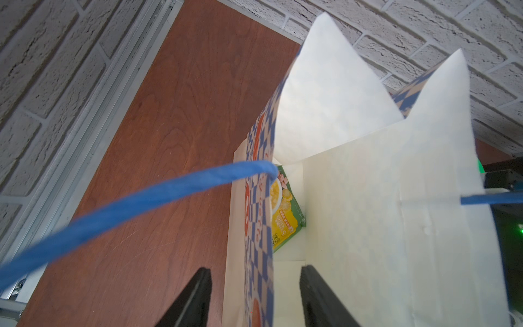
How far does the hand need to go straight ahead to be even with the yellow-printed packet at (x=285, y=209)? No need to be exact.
8 in or so.
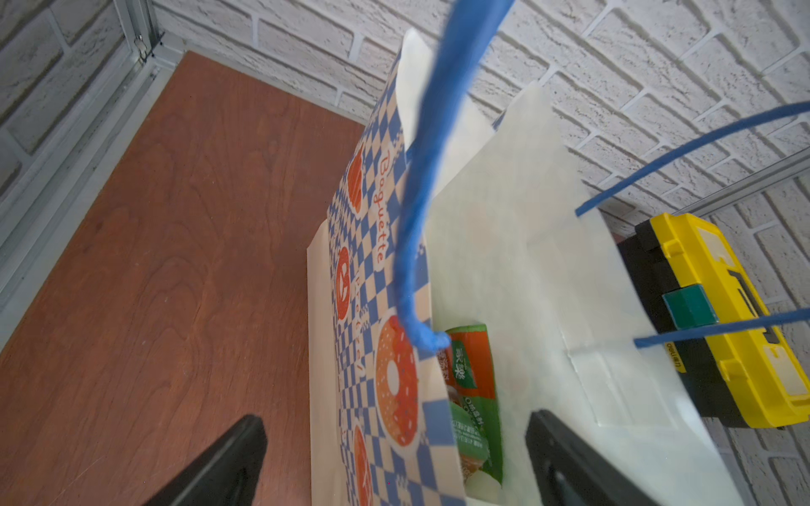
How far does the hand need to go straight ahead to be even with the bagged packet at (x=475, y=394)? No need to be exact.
5 in or so.
